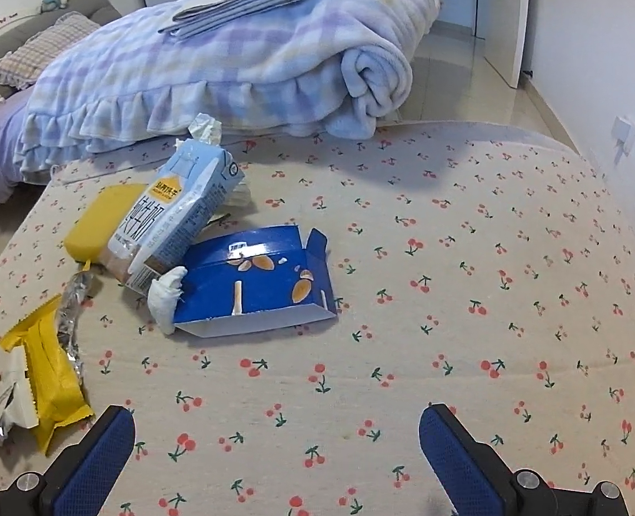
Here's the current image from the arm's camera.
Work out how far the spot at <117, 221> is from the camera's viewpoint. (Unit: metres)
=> 0.259 m
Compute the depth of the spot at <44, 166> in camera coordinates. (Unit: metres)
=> 0.443 m
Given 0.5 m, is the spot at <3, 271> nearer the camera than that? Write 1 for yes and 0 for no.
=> 1
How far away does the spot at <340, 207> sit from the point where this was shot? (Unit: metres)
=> 0.294 m
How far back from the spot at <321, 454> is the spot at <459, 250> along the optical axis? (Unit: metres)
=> 0.095 m
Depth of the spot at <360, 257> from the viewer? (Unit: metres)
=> 0.255 m
